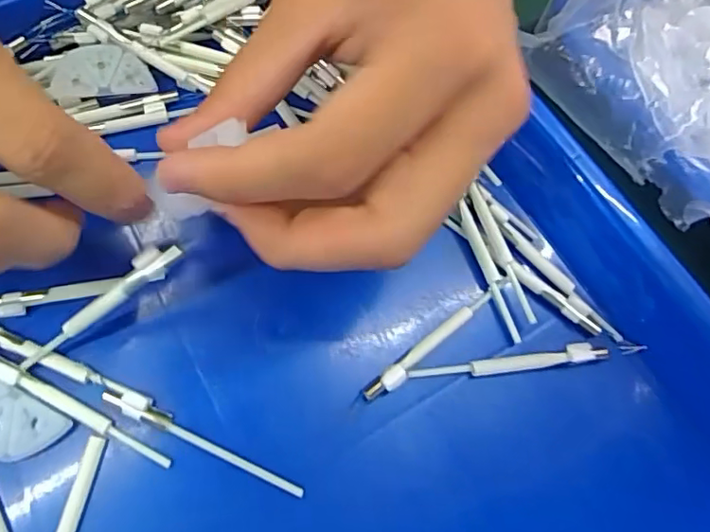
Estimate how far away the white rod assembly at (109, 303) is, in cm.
17.7
